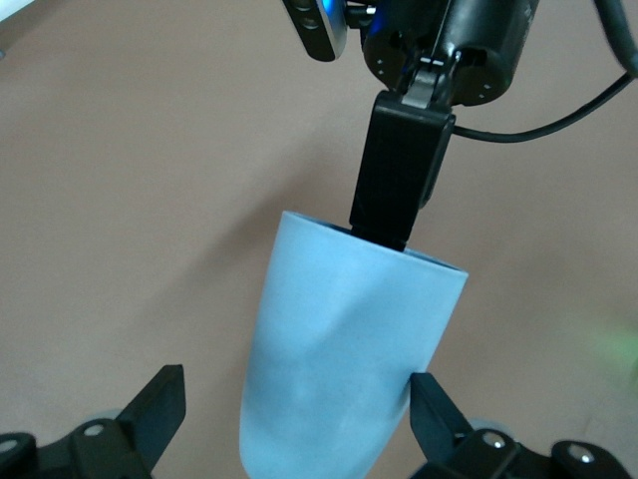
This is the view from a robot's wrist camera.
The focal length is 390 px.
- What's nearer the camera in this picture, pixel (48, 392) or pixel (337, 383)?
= pixel (337, 383)
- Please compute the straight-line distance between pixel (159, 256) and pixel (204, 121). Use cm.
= 19.1
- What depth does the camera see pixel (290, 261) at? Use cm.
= 14.8
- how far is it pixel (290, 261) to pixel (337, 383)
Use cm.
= 4.9
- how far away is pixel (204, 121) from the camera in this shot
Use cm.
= 52.0
